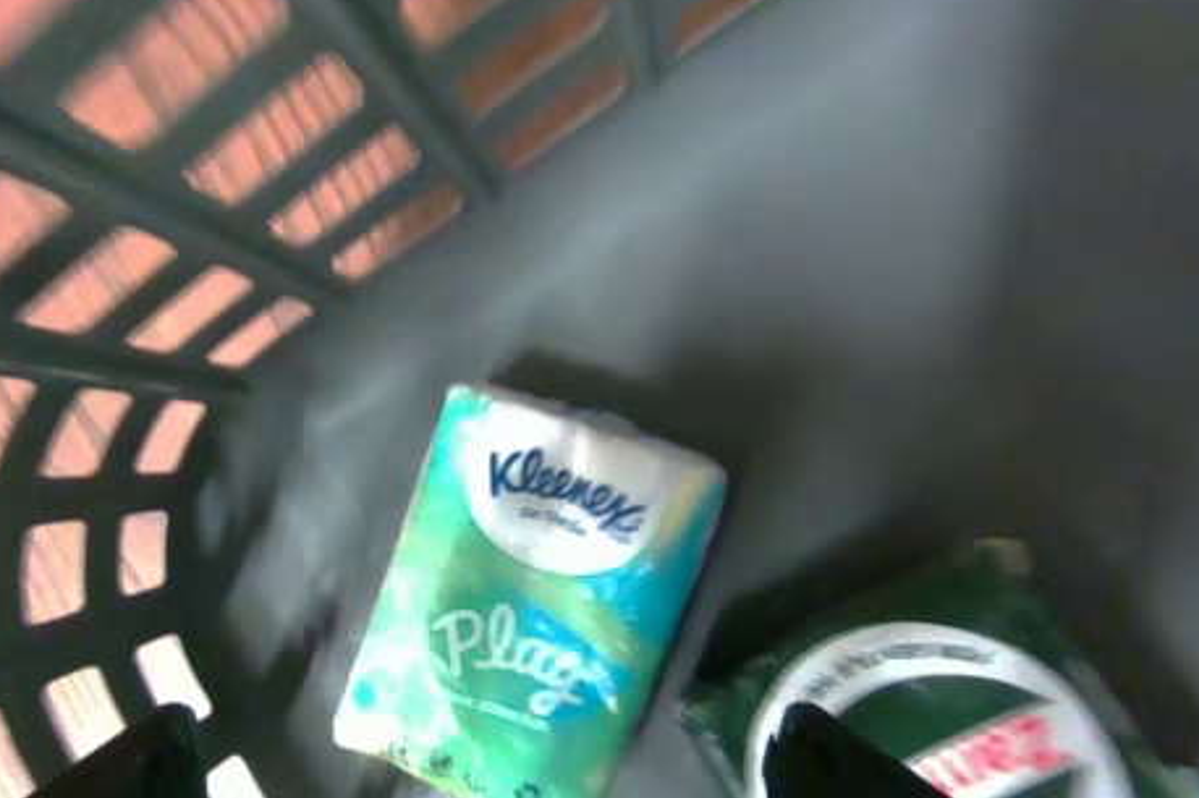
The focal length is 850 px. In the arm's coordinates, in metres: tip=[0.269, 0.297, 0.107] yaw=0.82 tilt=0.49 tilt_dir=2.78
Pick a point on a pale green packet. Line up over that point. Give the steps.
Pale green packet: at (561, 516)
Where the gripper would land: (538, 640)
Error right in the picture ≈ 0.004 m
Error up in the picture ≈ 0.023 m
Picture right, in the arm's axes = (cos(yaw), sin(yaw)) = (cos(0.82), sin(0.82)) = (0.682, 0.731)
Picture up, in the arm's axes = (-sin(yaw), cos(yaw)) = (-0.731, 0.682)
Move = error right × picture right + error up × picture up = 0.004 × (0.682, 0.731) + 0.023 × (-0.731, 0.682) = (-0.014, 0.019) m
Target = tip + move = (0.269, 0.297) + (-0.014, 0.019) = (0.255, 0.316) m
Length of the move = √((-0.014)² + 0.019²) = 0.024 m
Lined up already (within 0.02 m)? 0.024 ≥ 0.02, so no
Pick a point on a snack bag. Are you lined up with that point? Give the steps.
Snack bag: at (938, 663)
Where the gripper would land: (538, 640)
Error right in the picture ≈ 0.069 m
Error up in the picture ≈ -0.002 m
Picture right, in the arm's axes = (cos(yaw), sin(yaw)) = (cos(0.82), sin(0.82)) = (0.682, 0.731)
Picture up, in the arm's axes = (-sin(yaw), cos(yaw)) = (-0.731, 0.682)
Move = error right × picture right + error up × picture up = 0.069 × (0.682, 0.731) + (-0.002) × (-0.731, 0.682) = (0.049, 0.049) m
Target = tip + move = (0.269, 0.297) + (0.049, 0.049) = (0.318, 0.346) m
Length of the move = √(0.049² + 0.049²) = 0.069 m
Lined up (within 0.02 m)? 0.069 ≥ 0.02, so no
